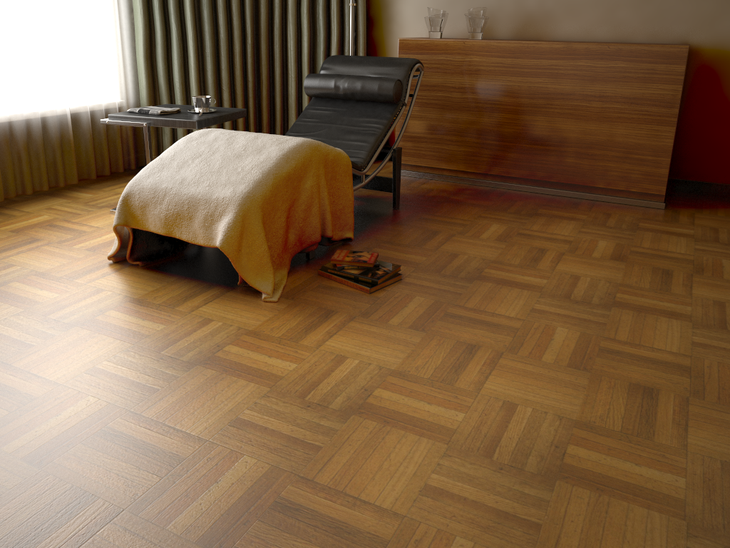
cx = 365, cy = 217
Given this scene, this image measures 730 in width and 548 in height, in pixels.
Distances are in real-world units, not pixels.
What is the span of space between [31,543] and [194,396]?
21.3 inches

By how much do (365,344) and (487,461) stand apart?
0.62 m

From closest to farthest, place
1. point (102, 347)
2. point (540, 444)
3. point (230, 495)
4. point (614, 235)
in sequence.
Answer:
point (230, 495) → point (540, 444) → point (102, 347) → point (614, 235)

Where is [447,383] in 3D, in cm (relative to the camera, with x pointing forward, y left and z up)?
(179, -23, -47)

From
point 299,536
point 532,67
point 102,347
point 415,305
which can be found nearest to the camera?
point 299,536

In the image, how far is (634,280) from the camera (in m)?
2.56

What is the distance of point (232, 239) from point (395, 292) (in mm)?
641

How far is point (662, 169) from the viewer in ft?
11.5

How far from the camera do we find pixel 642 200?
3.62 m

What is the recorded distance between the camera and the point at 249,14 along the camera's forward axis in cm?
412

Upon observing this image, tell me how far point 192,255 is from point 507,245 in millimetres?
1426

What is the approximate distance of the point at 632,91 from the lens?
3487 mm

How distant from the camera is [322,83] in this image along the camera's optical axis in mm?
3494

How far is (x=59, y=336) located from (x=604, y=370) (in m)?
1.70

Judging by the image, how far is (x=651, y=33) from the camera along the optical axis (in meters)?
3.76

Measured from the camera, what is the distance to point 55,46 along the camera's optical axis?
3.52 metres

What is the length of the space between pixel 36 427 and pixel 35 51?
256cm

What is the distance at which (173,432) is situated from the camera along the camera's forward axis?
156cm

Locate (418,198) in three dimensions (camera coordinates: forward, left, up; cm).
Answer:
(372, -31, 11)

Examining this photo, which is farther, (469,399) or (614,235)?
(614,235)

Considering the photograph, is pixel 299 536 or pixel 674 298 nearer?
pixel 299 536

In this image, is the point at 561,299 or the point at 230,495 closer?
the point at 230,495

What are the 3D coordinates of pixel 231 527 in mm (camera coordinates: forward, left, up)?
(1266, 269, -624)
